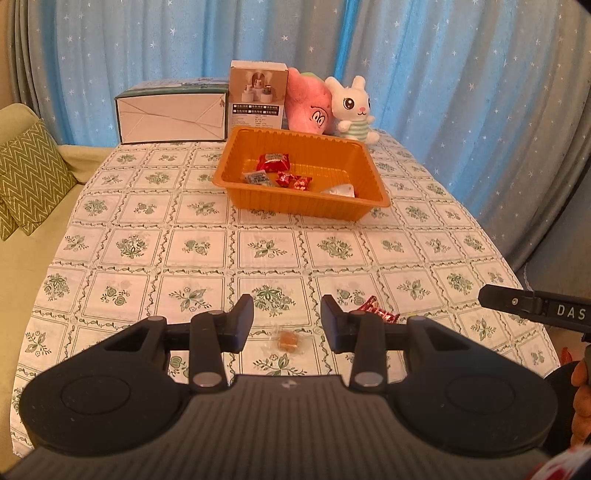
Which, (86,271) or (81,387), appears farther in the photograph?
(86,271)

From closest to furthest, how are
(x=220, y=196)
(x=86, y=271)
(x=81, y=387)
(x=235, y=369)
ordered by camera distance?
1. (x=81, y=387)
2. (x=235, y=369)
3. (x=86, y=271)
4. (x=220, y=196)

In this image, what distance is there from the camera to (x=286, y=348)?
28.1 cm

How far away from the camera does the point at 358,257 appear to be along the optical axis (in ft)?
1.316

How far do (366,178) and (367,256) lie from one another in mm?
161

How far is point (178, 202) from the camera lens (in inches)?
17.34

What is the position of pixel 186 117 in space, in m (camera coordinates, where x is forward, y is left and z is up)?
(0.569, 0.236, 0.268)

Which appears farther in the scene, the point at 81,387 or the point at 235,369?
the point at 235,369

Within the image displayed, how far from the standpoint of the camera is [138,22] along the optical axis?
0.658 metres

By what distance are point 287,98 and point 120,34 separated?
0.754 m

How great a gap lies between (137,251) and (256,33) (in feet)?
2.524

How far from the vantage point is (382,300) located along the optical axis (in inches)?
13.61

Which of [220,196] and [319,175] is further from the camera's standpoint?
[319,175]

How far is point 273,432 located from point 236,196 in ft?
1.277

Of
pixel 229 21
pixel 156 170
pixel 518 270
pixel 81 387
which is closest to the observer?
pixel 81 387

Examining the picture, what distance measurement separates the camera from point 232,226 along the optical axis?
41.7cm

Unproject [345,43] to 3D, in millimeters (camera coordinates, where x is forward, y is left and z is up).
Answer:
(677, -174, 574)

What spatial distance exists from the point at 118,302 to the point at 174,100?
1.513 feet

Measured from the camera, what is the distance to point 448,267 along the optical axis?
0.407 metres

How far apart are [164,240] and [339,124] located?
1.606 feet

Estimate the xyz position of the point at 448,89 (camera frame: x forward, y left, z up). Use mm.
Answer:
(758, -567, 511)

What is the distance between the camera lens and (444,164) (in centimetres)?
92.8

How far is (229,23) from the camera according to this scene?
2.319 feet
